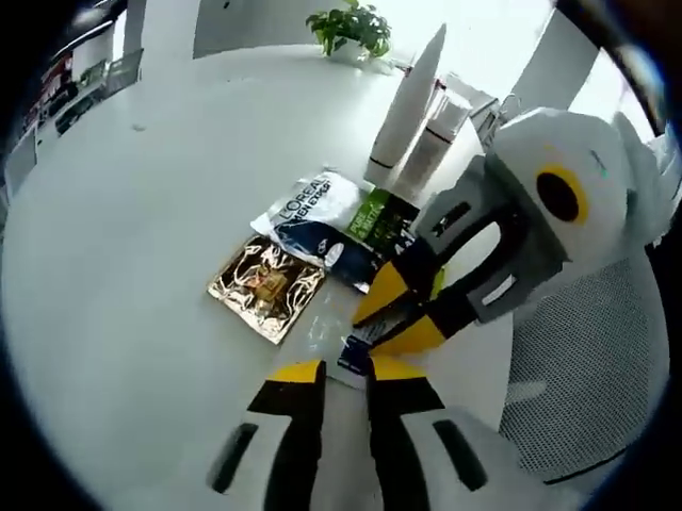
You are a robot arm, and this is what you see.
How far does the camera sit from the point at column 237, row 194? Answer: 7.0 in.
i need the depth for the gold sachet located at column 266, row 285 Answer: 5.6 in.
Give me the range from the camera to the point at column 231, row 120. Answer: 9.6 in.
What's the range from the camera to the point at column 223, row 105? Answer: 10.6 in.
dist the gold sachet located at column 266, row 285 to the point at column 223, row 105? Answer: 12.9 in.
